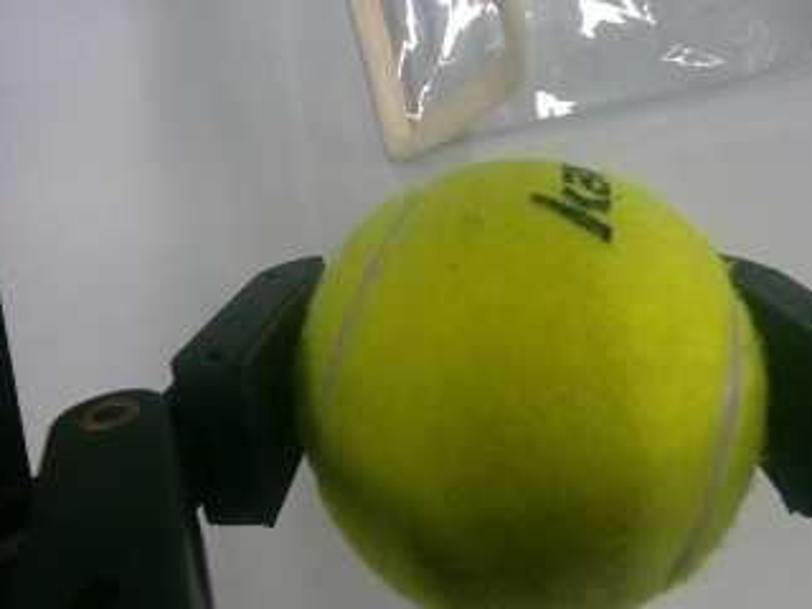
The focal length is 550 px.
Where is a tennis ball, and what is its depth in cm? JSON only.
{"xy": [531, 381], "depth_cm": 6.2}
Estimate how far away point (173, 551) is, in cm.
5.1
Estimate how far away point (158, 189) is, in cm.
19.7
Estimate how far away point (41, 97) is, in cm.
20.0
